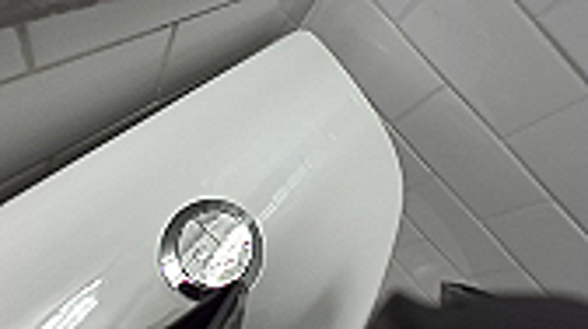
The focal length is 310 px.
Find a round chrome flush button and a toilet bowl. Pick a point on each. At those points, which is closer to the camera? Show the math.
Round chrome flush button: pixel (211, 243), depth ~ 21.5 cm
Toilet bowl: pixel (271, 141), depth ~ 27.2 cm
Depths: 21.5 < 27.2
Answer: round chrome flush button
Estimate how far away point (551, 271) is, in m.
0.395
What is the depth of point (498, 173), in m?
0.373
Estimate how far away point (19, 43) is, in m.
0.129
